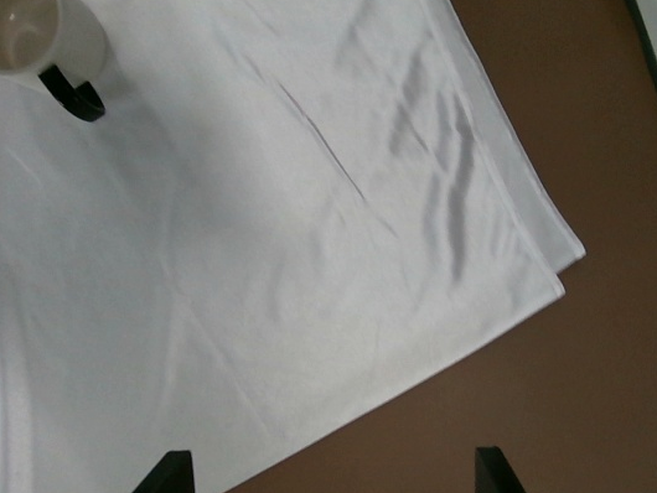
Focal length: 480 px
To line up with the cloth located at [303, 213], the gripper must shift left.
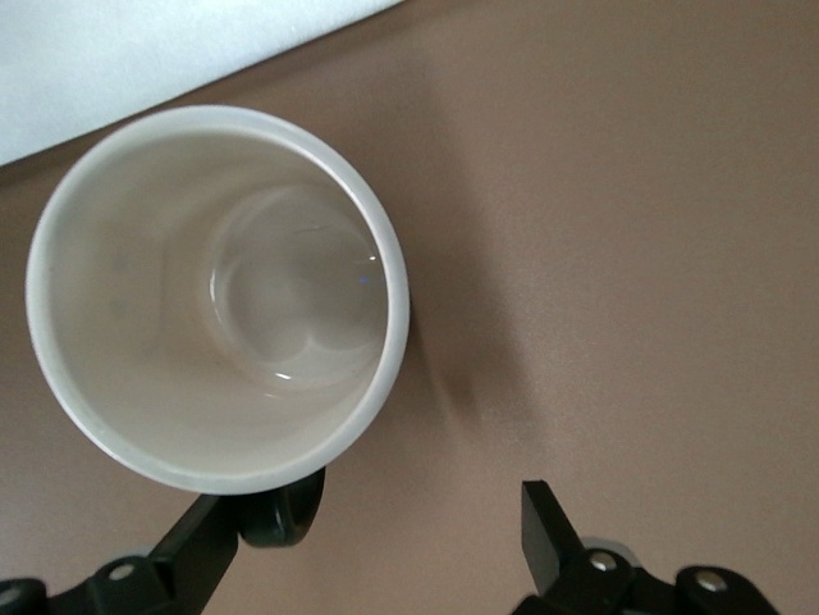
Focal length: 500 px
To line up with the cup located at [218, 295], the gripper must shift left.
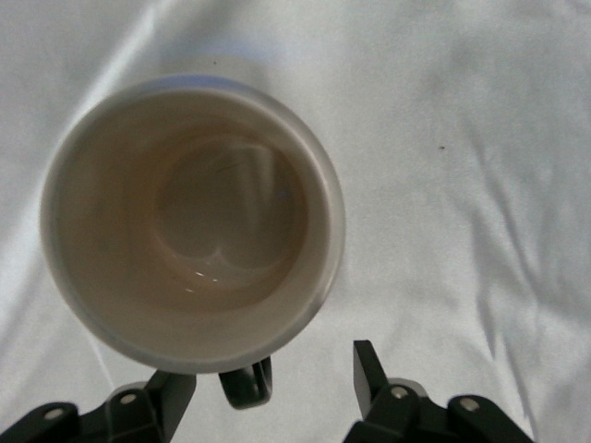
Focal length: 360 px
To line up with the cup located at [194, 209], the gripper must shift left.
